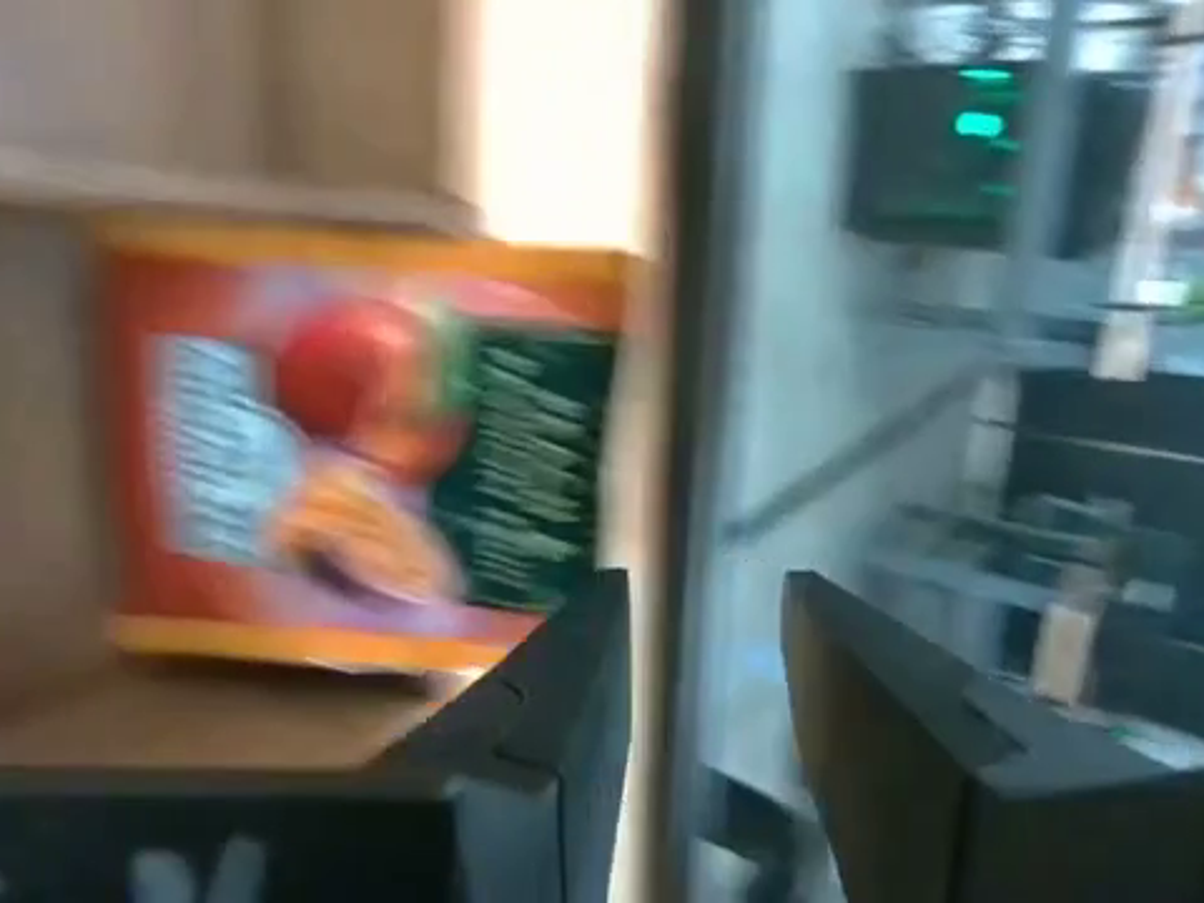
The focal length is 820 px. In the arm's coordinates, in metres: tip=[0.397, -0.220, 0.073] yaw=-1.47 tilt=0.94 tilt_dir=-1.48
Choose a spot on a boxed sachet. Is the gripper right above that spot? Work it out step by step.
Boxed sachet: pixel (364, 452)
Spot straight below the gripper: (530, 528)
Error right in the image ≈ -0.013 m
Error up in the image ≈ 0.011 m
Image right, in the arm's axes = (cos(yaw), sin(yaw)) = (cos(-1.47), sin(-1.47)) = (0.101, -0.995)
Image up, in the arm's axes = (-sin(yaw), cos(yaw)) = (0.995, 0.101)
Move = error right × image right + error up × image up = -0.013 × (0.101, -0.995) + 0.011 × (0.995, 0.101) = (0.010, 0.014) m
New position = tip + move = (0.397, -0.220) + (0.010, 0.014) = (0.407, -0.206) m
Distance to move = √(0.010² + 0.014²) = 0.017 m
Lined up (within 0.02 m)? 0.017 < 0.02, so yes
